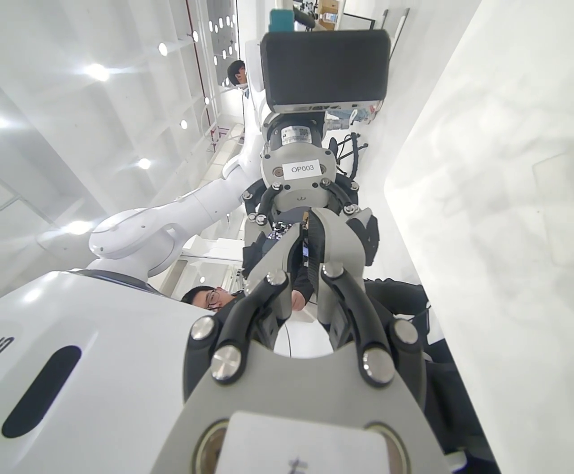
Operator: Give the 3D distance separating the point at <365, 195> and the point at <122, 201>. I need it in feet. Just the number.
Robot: 16.2
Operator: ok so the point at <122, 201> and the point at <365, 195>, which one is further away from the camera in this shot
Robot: point at <122, 201>
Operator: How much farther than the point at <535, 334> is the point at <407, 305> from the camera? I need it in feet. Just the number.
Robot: 2.0
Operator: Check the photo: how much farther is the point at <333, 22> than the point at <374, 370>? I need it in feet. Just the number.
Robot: 6.5
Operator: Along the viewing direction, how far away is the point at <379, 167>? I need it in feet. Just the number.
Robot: 6.8
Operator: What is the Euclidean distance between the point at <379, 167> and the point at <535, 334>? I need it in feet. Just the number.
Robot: 6.9
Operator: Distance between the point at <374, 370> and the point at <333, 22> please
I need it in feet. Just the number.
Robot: 9.5
